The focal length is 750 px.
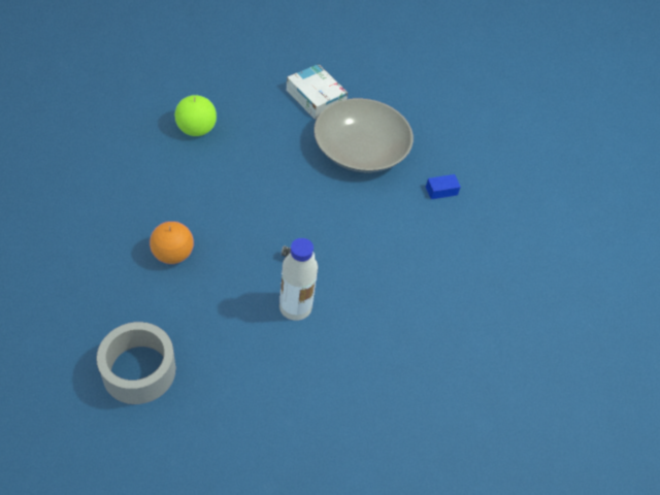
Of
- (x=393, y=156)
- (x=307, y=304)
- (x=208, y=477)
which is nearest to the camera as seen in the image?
(x=208, y=477)

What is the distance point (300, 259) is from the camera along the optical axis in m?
0.99

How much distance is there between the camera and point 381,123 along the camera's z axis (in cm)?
133.8

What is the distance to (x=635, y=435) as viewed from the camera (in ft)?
3.42

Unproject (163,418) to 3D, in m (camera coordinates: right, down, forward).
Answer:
(-0.220, 0.226, 0.992)

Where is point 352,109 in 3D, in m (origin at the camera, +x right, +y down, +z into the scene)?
(0.039, -0.245, 1.338)

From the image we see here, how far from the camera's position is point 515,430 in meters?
1.03

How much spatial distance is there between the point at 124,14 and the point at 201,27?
0.504 feet

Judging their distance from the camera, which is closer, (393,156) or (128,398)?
(128,398)

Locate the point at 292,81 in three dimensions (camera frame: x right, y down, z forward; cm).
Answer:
(-6.8, -29.8, 135.4)

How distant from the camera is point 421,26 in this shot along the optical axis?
1.54 metres

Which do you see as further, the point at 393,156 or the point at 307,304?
the point at 393,156

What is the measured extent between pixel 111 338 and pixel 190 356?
0.11 metres

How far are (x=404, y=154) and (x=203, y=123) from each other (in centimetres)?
34.2

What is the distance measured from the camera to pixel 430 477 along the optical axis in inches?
38.56

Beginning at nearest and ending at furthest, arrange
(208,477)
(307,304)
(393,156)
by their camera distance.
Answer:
1. (208,477)
2. (307,304)
3. (393,156)

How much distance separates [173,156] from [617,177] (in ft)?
2.54

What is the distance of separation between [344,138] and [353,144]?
0.065 ft

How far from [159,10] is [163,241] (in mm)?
613

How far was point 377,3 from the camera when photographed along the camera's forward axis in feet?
5.14

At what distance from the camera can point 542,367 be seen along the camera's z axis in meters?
1.09

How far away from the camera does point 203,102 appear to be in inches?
49.55
